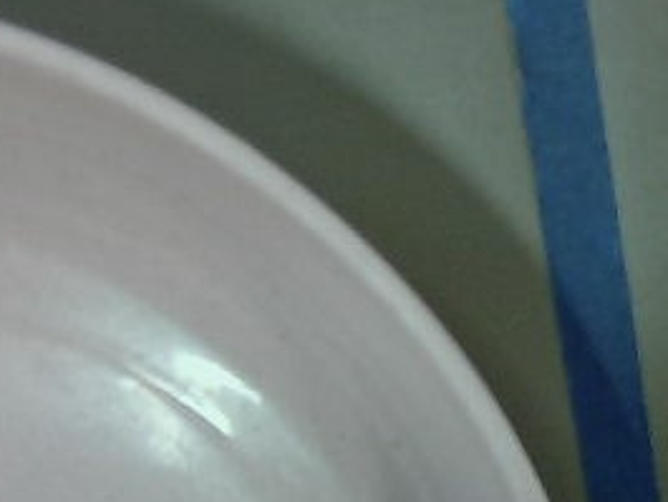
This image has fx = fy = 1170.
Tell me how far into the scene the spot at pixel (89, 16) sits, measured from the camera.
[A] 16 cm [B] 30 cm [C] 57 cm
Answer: A
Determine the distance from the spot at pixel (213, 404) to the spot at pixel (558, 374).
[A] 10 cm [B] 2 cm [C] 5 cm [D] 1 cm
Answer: C
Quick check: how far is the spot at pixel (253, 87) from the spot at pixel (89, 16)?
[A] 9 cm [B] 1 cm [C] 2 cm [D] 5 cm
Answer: C
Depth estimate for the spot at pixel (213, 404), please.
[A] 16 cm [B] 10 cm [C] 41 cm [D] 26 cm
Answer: A
